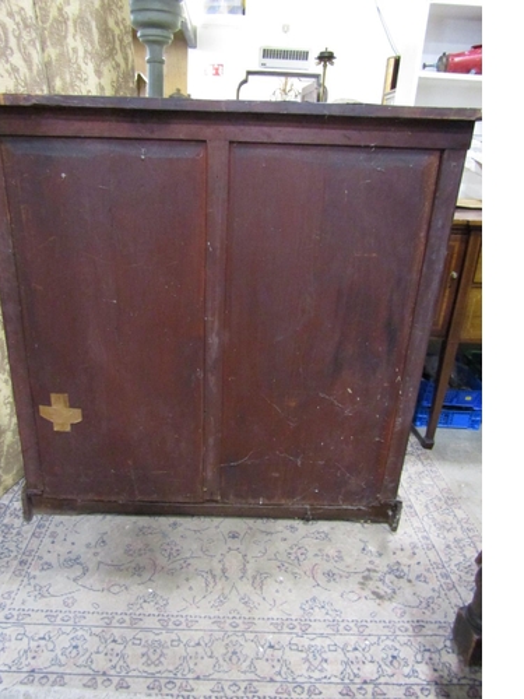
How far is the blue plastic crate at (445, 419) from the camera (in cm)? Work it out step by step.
Edge pixels: (414, 416), (481, 418)
Physical size ≈ 26.1 cm
Apparent size = √((481 − 414)² + (418 − 416)²) = 67 px
Focal length ≈ 470 px
Distance = focal length × physical size / apparent size = 470 × 26.1 / 67 = 183.1 cm
